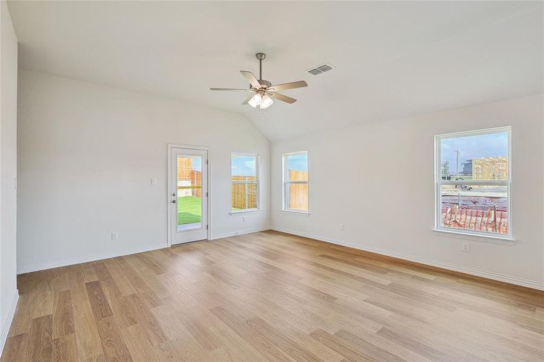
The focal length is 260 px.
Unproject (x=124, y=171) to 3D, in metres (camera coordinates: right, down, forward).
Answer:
(-2.66, -0.18, 4.64)

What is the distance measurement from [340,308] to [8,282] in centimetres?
333

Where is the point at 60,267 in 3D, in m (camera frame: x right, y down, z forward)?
(-3.30, 1.35, 4.00)

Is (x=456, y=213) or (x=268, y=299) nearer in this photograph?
(x=268, y=299)

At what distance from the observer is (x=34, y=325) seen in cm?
244

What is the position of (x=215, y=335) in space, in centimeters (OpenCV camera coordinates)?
(-50, 137, 228)

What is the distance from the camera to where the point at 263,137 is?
6805 mm

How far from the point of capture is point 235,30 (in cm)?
271

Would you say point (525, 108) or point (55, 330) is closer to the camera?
point (55, 330)

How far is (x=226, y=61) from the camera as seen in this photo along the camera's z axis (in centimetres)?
342

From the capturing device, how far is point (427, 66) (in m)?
3.27

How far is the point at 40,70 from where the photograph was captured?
3.80 meters

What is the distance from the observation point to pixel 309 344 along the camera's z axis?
2.15 metres

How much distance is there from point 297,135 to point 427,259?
11.9 ft

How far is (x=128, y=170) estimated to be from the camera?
468 centimetres

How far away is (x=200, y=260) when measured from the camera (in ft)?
14.3

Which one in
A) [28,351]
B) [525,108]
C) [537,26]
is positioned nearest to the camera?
[28,351]

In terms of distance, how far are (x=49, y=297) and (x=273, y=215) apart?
4742mm

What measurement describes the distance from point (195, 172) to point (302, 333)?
13.5 ft

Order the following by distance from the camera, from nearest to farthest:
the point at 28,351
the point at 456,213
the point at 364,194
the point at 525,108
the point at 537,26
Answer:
1. the point at 28,351
2. the point at 537,26
3. the point at 525,108
4. the point at 456,213
5. the point at 364,194

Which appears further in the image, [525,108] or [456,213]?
[456,213]

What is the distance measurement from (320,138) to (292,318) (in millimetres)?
4030

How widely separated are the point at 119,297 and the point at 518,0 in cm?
493
